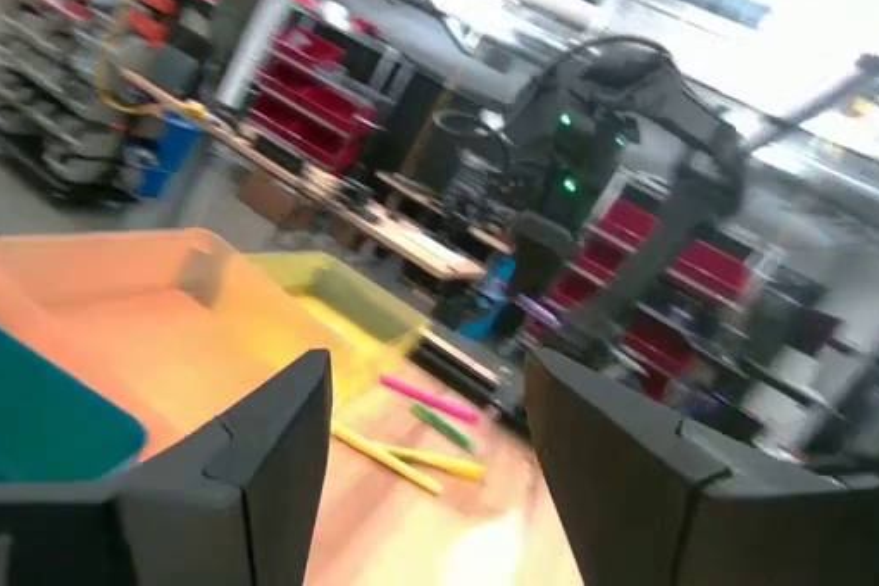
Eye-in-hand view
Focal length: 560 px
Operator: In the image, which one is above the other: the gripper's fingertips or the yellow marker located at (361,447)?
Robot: In the image, the gripper's fingertips are above the yellow marker located at (361,447).
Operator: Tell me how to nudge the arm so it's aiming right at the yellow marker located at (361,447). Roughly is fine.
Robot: I'd say 3 cm to the left and 25 cm down.
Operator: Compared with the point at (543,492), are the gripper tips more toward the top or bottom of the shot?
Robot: The gripper tips are nearer the top of the shot than the point at (543,492).
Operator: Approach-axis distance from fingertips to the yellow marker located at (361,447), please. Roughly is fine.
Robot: Roughly 32 cm ahead of the tips.
